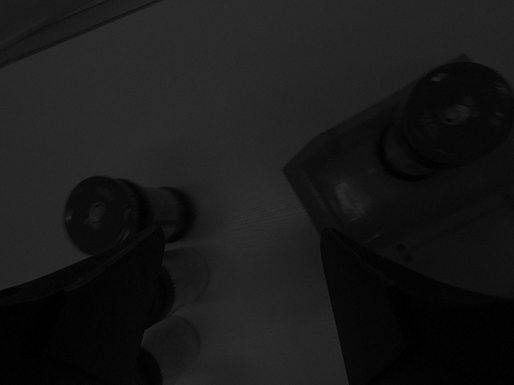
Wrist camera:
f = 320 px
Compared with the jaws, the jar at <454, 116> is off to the right.
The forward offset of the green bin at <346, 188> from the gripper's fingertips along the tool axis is 14.0 centimetres.
